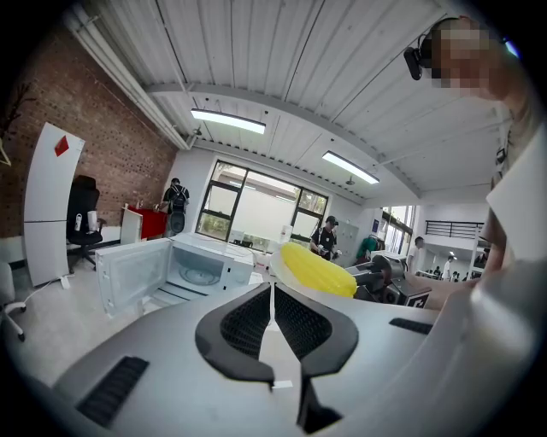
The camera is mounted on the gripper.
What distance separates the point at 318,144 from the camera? 7.1 feet
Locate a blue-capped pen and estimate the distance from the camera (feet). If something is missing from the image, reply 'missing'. missing
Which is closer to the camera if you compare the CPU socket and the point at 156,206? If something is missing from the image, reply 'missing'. missing
